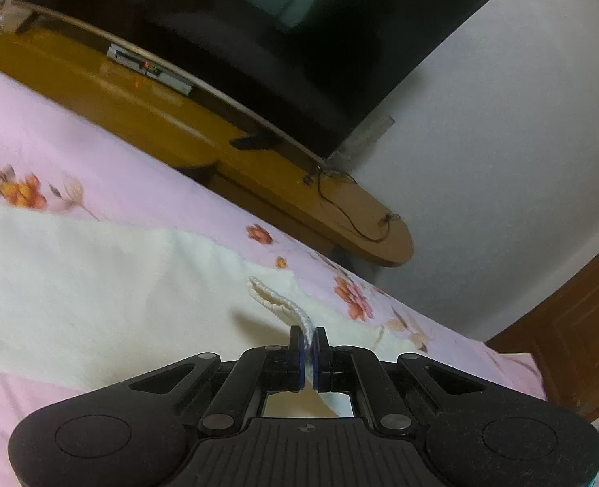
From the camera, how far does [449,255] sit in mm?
1276

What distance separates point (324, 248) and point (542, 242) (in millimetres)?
1314

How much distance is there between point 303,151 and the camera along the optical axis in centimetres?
77.0

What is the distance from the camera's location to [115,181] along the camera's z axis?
0.246 meters

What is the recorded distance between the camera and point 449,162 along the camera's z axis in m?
1.010

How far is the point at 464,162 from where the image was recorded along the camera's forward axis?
1.007m

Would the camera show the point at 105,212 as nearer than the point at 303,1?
Yes

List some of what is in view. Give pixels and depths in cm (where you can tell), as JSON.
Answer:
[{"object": "wooden door", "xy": [582, 329]}, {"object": "curved wooden TV stand", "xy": [267, 171], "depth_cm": 68.9}, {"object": "pale cream knit garment", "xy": [105, 281], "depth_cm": 18.1}, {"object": "pink floral bedsheet", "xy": [84, 160], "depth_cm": 23.2}, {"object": "dark television", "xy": [267, 41], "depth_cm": 58.9}]

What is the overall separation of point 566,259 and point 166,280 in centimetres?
203.6

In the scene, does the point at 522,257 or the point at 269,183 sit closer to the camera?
the point at 269,183

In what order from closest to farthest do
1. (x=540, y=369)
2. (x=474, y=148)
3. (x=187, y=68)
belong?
1. (x=187, y=68)
2. (x=474, y=148)
3. (x=540, y=369)

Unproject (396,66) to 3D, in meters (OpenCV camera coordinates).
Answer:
(0.228, -0.430, 0.614)

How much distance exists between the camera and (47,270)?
0.497 feet

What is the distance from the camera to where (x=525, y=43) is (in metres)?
0.680

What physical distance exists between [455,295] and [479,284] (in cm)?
14.8

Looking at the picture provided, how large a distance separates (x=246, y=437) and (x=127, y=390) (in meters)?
0.035

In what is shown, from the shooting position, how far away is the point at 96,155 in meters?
0.248

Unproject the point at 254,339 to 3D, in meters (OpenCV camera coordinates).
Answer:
(-0.037, 0.078, 0.239)
